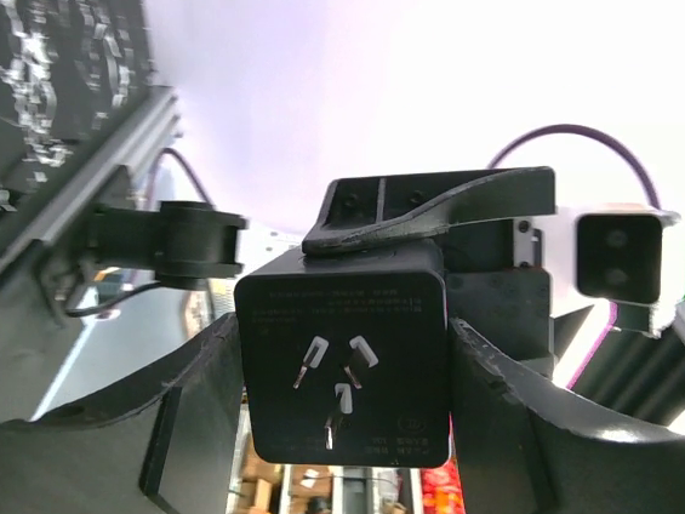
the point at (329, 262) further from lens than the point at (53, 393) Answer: no
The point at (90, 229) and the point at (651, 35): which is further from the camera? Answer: the point at (651, 35)
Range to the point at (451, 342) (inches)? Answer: 5.0 inches
